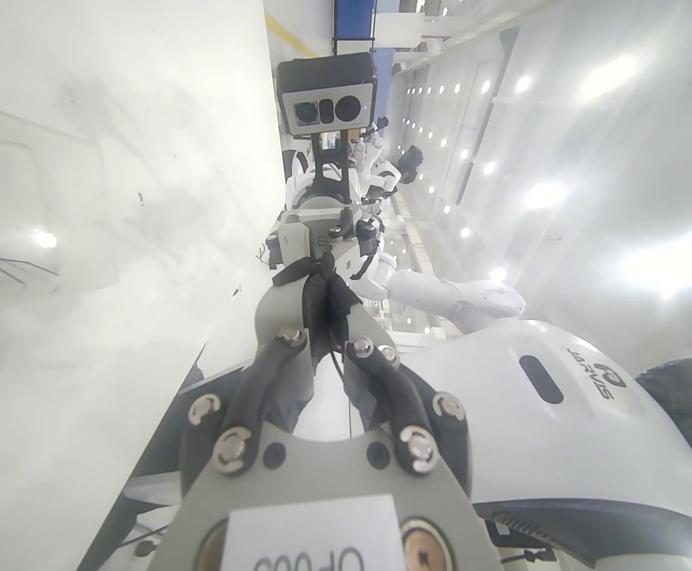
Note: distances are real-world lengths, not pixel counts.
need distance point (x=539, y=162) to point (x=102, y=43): ~567.6 cm
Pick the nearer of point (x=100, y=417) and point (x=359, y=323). Point (x=359, y=323)
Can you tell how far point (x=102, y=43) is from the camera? ~19.6 cm
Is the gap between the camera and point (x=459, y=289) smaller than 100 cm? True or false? True
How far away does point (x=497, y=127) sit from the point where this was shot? ~483.0 cm
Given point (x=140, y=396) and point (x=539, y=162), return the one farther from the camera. Point (x=539, y=162)
